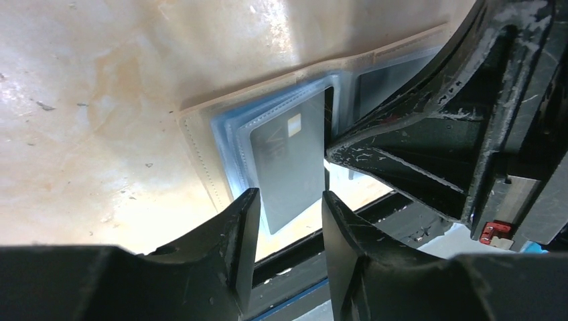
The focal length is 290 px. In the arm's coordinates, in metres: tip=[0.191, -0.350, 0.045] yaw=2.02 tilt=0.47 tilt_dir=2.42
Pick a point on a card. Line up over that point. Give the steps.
Card: pixel (288, 168)
Going straight down, the gripper lands at: (273, 173)
Offset right in the image ≈ 0.011 m
Offset up in the image ≈ -0.001 m
Image right, in the arm's axes = (cos(yaw), sin(yaw)) = (cos(2.02), sin(2.02)) = (-0.434, 0.901)
Image up, in the arm's axes = (-sin(yaw), cos(yaw)) = (-0.901, -0.434)
Move = offset right * image right + offset up * image up = 0.011 * (-0.434, 0.901) + (-0.001) * (-0.901, -0.434) = (-0.004, 0.010) m
New position = tip + move = (0.191, -0.350) + (-0.004, 0.010) = (0.187, -0.340) m
Distance to move = sqrt((-0.004)^2 + 0.010^2) = 0.011 m
Lined up before moving (within 0.02 m)? 0.011 < 0.02, so yes
